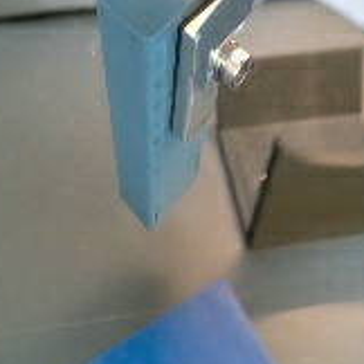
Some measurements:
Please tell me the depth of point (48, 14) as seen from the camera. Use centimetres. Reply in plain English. From the viewpoint of this photo, point (48, 14) is 35.7 centimetres away.
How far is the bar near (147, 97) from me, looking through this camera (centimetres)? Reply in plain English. Seen from the camera, the bar near (147, 97) lies at a depth of 12.7 centimetres.
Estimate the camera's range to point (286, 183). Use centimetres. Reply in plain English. Looking through the camera, point (286, 183) is about 20.0 centimetres away.
